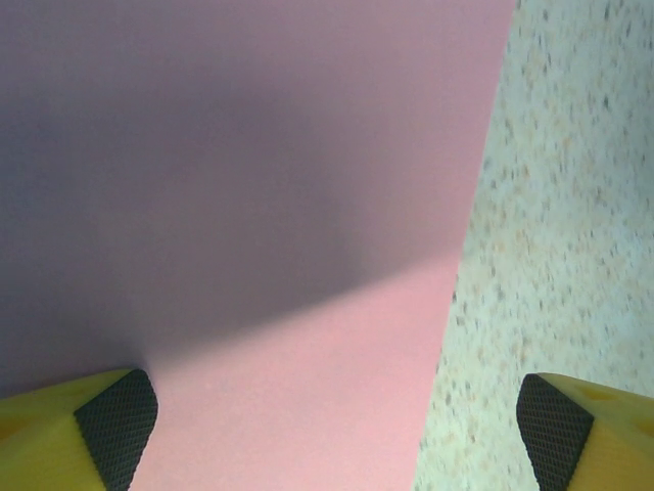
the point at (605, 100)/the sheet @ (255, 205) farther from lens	point at (605, 100)
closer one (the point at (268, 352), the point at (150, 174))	point at (150, 174)
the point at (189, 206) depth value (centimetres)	9.0
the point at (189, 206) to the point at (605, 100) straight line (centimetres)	16.2
